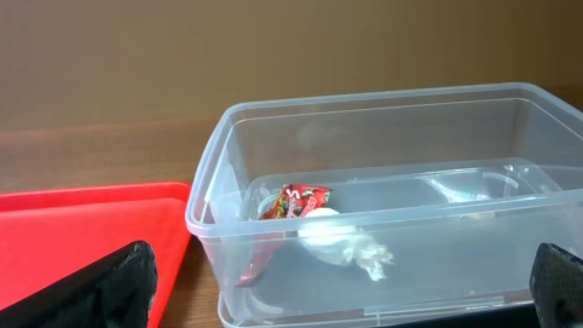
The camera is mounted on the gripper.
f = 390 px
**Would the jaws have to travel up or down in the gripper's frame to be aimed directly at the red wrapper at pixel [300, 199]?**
down

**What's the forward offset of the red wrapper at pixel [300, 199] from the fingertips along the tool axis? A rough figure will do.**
approx. 0.25 meters

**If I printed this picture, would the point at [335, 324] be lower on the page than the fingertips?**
yes

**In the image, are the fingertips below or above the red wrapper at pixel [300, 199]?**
below

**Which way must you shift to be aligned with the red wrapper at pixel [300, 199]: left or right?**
left

